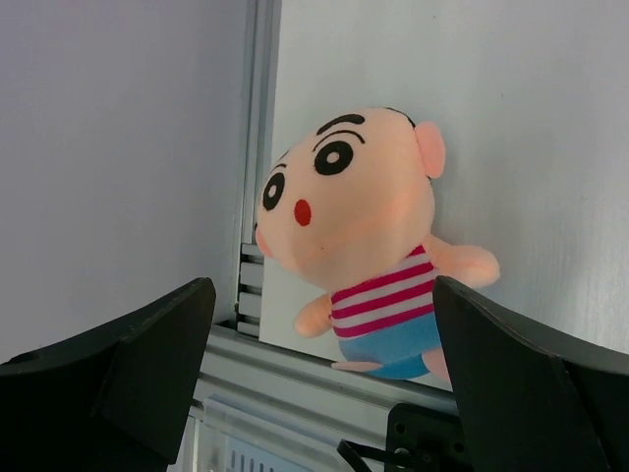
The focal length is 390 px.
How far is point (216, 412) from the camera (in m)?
0.369
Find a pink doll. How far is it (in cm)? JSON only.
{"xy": [346, 211], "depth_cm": 20.0}
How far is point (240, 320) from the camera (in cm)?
38.6
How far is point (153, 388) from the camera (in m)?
0.098
